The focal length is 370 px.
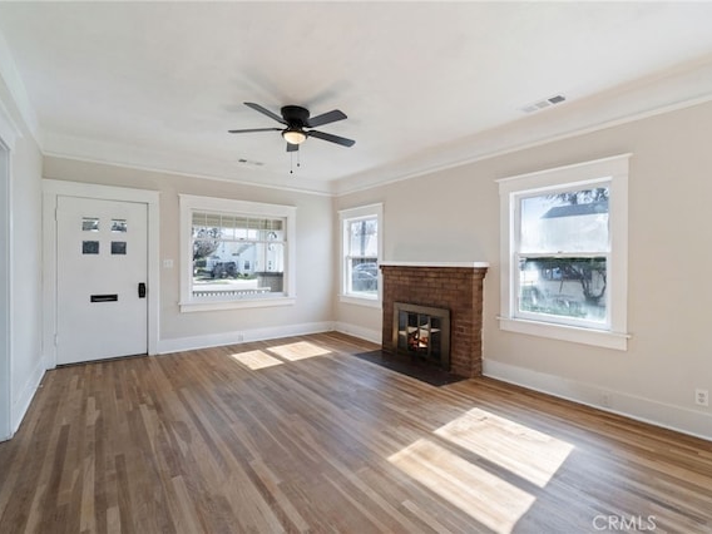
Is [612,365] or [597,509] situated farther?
[612,365]

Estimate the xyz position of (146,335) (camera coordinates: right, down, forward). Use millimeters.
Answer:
(-2910, 948, 5132)

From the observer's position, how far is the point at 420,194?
521cm

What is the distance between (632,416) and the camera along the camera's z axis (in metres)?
3.15

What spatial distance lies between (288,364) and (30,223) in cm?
313

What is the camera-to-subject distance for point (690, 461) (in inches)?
96.9

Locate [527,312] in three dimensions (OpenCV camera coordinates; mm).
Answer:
(1870, 500, 4024)

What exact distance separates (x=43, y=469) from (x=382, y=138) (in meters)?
4.23

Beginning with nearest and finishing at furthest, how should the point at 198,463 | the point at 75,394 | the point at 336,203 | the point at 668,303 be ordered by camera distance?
the point at 198,463
the point at 668,303
the point at 75,394
the point at 336,203

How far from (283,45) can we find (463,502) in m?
3.08

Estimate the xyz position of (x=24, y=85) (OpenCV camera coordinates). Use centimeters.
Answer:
(-283, -155, 317)

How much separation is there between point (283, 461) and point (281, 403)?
1.03 m

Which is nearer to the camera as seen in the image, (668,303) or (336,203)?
(668,303)

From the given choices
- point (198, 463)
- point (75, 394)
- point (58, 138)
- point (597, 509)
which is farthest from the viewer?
point (58, 138)

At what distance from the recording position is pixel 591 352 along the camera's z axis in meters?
3.44

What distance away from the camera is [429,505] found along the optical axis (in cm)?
204

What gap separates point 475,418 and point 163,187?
494cm

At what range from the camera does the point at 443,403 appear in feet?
11.5

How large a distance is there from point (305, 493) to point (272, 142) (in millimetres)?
3873

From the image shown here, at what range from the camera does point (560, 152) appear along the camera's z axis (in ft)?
12.0

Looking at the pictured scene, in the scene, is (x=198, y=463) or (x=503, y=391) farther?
(x=503, y=391)

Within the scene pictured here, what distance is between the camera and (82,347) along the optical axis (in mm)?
4701

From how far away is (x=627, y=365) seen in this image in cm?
321
